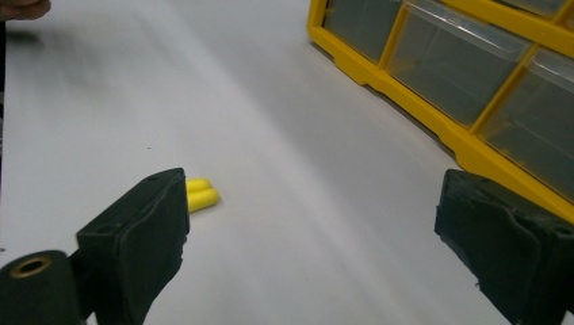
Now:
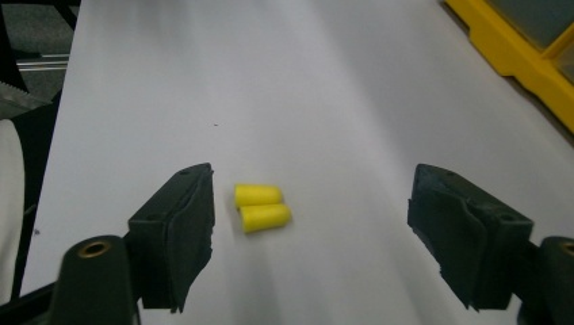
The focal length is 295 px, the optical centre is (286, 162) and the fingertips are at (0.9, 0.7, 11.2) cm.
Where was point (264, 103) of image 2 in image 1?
[186, 127]
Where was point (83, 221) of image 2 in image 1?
[45, 234]
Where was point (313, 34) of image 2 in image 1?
[215, 74]
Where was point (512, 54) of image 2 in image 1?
[362, 70]
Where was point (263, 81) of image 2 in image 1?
[182, 112]
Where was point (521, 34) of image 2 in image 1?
[363, 55]
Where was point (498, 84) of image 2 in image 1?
[360, 91]
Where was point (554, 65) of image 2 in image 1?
[387, 72]
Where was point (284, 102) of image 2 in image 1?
[202, 124]
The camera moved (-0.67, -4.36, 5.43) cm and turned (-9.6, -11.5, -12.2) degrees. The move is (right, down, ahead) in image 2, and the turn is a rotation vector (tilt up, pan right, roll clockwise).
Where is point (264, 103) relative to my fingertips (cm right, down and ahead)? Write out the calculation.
Match in image 1: (186, 127)
Lens distortion: small
Corrected for the turn = (186, 127) rotated by (9.6, 11.5, 12.2) degrees = (260, 64)
Disparity in y = 64 − 103 = -39 px
Pixels from centre = 64 − 162 = -98 px
Depth = (focal length × move down − pixels from centre × move ahead) / disparity = (295 × (-4.36) − (-98) × 5.43) / (-39) = (-1286.2 − (-532.14)) / (-39) = -754.06 / (-39) = 19.3 cm
Right of the camera = (x − centre x) × depth / focal length = (264 − 286) × 19.3 / 295 = -1.4 cm
Down from the camera = (y − centre y) × depth / focal length = (103 − 162) × 19.3 / 295 = -3.9 cm
Offset = (right, down, depth) − fingertips = (-1.4, -3.9, 19.3) − (0.9, 0.7, 11.2) = (-2.3, -4.6, 8.1) cm
Would the fingertips close on that exact spot? no
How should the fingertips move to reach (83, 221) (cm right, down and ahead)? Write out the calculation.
Match in image 1: (45, 234)
Lens distortion: small
Corrected for the turn = (45, 234) rotated by (9.6, 11.5, 12.2) degrees = (129, 138)
Disparity in y = 138 − 221 = -83 px
Pixels from centre = 138 − 162 = -24 px
Depth = (focal length × move down − pixels from centre × move ahead) / disparity = (295 × (-4.36) − (-24) × 5.43) / (-83) = (-1286.2 − (-130.32)) / (-83) = -1155.88 / (-83) = 13.9 cm
Right of the camera = (x − centre x) × depth / focal length = (83 − 286) × 13.9 / 295 = -9.6 cm
Down from the camera = (y − centre y) × depth / focal length = (221 − 162) × 13.9 / 295 = 2.8 cm
Offset = (right, down, depth) − fingertips = (-9.6, 2.8, 13.9) − (0.9, 0.7, 11.2) = (-10.5, 2.1, 2.7) cm
Would the fingertips close on that exact spot? no
